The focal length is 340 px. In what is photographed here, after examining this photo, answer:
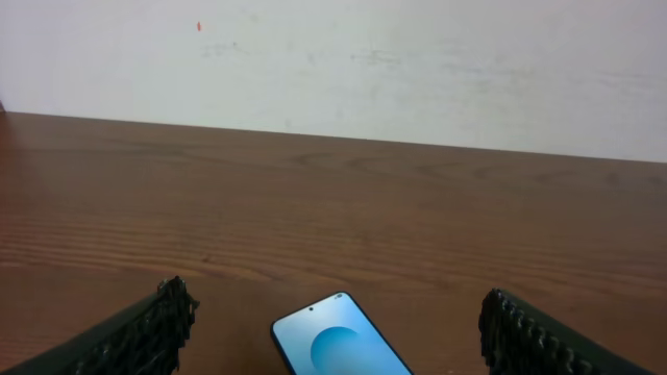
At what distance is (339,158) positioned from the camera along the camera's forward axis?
0.542 metres

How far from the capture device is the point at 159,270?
1.027 feet

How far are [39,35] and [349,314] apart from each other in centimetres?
62.8

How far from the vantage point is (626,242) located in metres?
0.421

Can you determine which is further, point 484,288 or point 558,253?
point 558,253

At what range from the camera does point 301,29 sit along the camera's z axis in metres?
0.524

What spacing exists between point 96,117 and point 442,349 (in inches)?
25.70

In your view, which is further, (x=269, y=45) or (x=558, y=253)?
(x=269, y=45)

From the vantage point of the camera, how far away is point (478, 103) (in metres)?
0.595

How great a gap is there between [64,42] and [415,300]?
63.6cm

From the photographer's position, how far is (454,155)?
1.956 feet

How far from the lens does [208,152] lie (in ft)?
1.710

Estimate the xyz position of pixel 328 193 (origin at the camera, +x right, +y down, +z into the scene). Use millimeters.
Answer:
(-10, 7, 453)

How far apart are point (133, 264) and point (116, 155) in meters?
0.242

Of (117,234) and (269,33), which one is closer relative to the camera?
(117,234)

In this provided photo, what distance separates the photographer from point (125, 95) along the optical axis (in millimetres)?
570

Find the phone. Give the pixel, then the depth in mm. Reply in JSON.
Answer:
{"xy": [344, 349], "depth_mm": 253}

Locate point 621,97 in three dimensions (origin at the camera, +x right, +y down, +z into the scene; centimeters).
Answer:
(50.7, -16.1, 59.6)
